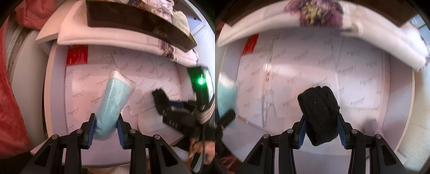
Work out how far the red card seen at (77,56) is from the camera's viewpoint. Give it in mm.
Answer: 208 mm
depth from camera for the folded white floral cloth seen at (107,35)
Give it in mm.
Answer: 118 mm
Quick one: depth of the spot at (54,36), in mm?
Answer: 116 mm
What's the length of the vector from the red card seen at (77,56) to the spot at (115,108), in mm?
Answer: 187 mm
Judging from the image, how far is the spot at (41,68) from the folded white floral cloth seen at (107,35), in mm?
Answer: 194 mm
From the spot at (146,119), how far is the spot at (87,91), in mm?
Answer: 189 mm
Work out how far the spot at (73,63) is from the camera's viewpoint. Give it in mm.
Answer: 206 mm
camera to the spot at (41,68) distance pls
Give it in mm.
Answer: 175 mm
